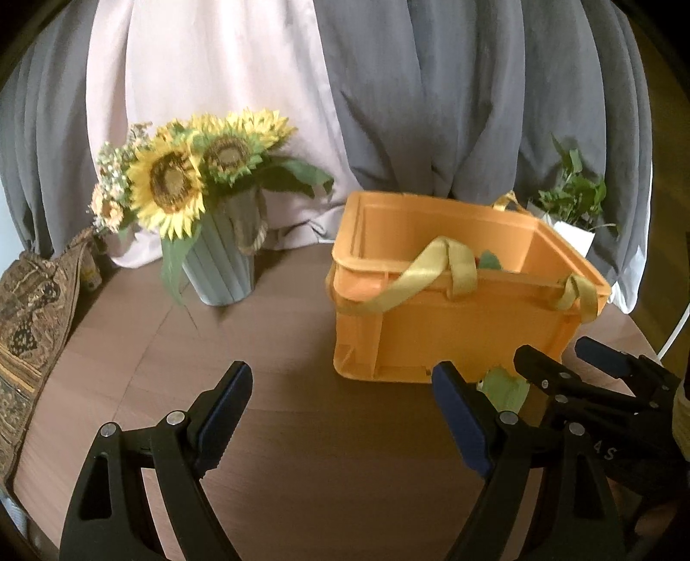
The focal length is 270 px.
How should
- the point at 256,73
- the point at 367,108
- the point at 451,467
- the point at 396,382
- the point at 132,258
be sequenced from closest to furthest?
the point at 451,467, the point at 396,382, the point at 256,73, the point at 367,108, the point at 132,258

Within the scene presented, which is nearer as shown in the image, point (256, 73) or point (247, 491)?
point (247, 491)

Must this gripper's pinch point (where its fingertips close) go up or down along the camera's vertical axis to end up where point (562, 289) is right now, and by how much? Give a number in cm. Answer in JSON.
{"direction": "up", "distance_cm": 3.8}

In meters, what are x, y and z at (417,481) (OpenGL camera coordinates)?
(0.065, -0.162, -0.180)

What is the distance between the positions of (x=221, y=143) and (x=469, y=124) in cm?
40.0

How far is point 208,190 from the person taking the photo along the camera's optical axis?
21.0 centimetres

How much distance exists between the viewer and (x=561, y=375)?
0.312 feet

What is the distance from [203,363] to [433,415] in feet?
0.87

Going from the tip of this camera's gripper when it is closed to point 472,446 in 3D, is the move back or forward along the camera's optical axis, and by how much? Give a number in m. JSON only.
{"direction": "back", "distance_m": 0.060}

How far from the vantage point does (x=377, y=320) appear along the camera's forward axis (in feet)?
0.68

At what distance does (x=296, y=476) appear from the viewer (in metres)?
0.19

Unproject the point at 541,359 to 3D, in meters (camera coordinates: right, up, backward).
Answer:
(0.113, -0.037, -0.116)

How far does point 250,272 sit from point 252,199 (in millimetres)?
113

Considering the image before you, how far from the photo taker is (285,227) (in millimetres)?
482

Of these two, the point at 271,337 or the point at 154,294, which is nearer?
the point at 271,337

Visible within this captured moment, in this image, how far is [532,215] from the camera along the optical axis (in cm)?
30.2

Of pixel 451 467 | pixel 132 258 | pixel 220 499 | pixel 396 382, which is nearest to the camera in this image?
pixel 220 499

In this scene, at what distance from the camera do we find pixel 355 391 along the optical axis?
258 mm

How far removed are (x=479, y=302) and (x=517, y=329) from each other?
2.88 inches

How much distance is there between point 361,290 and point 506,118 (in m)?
0.38

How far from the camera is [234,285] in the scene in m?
0.35

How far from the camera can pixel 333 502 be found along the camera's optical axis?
16.7cm

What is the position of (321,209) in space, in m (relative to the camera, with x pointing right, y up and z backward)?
(-0.038, 0.152, -0.467)

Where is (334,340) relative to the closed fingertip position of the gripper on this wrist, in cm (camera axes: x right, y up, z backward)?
(-0.8, -2.2, -18.4)

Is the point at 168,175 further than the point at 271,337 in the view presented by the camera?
No

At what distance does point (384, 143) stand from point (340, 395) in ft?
1.26

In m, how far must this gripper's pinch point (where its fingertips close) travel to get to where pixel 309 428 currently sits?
0.14
